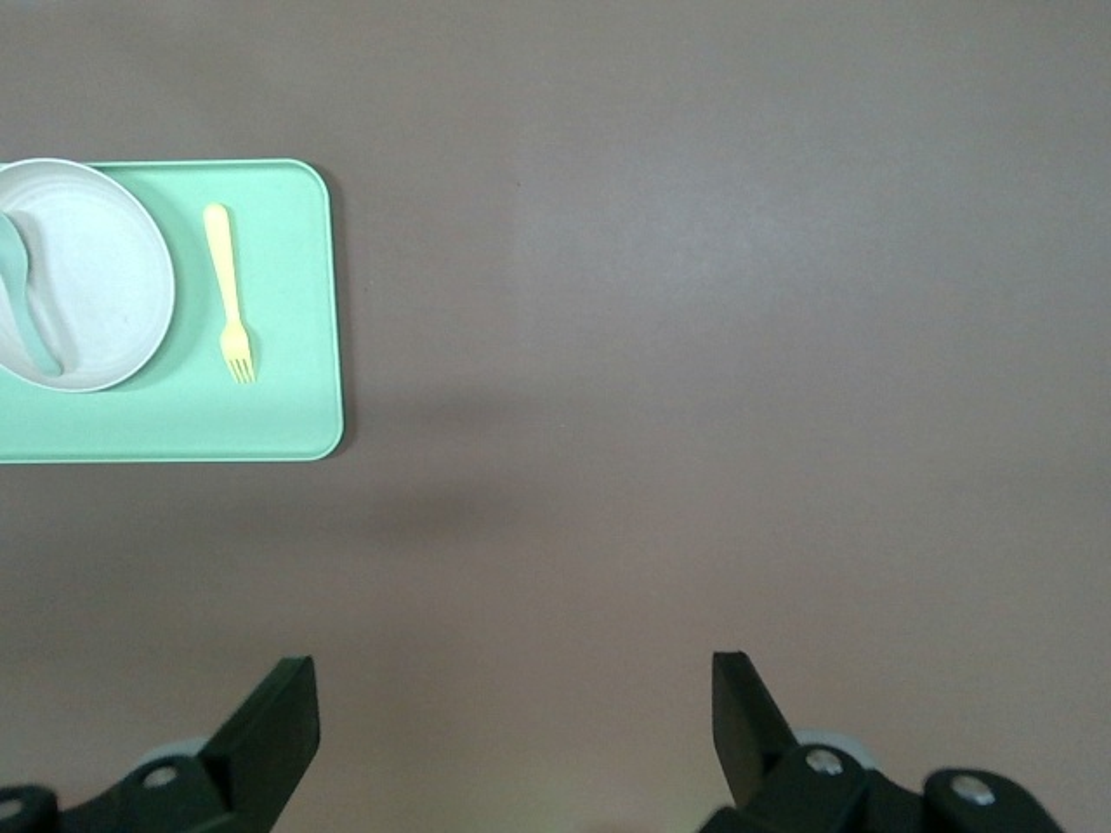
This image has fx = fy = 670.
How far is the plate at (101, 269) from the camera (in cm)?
58.3
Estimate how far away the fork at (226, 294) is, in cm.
58.5
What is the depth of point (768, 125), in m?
0.567
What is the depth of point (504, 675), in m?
0.656
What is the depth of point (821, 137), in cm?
56.7
